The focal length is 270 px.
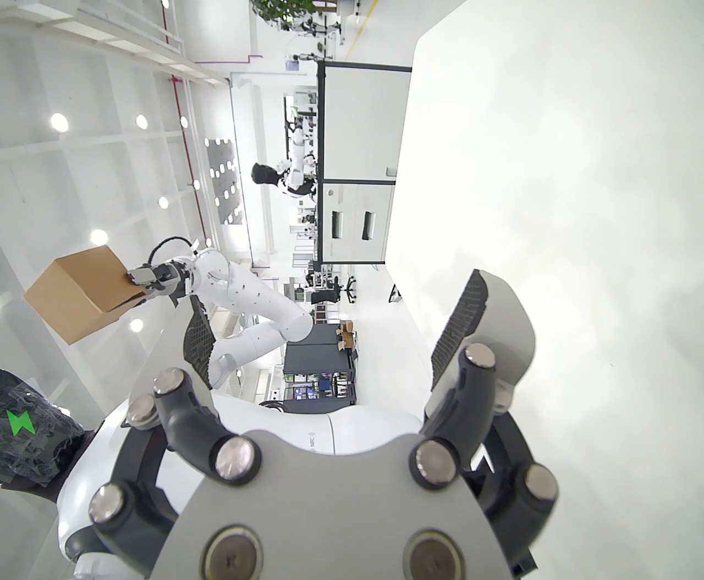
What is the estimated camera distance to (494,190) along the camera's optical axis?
1.123ft

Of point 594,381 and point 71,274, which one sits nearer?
point 594,381

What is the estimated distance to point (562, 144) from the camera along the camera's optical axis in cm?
23.7

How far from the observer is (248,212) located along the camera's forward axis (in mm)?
6780

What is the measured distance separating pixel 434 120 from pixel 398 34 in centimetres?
274.7

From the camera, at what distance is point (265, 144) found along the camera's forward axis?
622.6 centimetres

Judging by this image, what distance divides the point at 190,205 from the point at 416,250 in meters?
7.011

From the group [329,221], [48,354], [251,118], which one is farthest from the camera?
[251,118]

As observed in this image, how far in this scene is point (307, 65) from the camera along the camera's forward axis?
5.417 metres

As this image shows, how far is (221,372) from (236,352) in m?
0.058

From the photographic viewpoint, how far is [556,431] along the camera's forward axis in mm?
243

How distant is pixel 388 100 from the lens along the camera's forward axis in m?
0.844

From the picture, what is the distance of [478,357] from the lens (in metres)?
0.074

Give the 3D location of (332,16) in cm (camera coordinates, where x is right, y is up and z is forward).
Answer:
(-10.2, 417.0, 391.5)

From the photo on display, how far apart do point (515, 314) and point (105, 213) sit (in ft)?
18.389

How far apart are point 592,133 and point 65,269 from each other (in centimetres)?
54.5

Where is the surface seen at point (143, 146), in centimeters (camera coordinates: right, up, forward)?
(-367.4, 251.3, 479.4)

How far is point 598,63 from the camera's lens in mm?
192

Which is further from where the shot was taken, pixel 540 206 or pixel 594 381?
pixel 540 206

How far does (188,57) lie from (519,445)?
803.4 centimetres

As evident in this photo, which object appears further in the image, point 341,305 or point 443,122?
point 341,305

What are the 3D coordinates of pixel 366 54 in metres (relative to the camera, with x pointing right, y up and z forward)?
(0.361, 2.985, 3.339)

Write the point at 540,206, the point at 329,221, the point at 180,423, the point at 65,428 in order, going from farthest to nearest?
the point at 329,221 → the point at 65,428 → the point at 540,206 → the point at 180,423
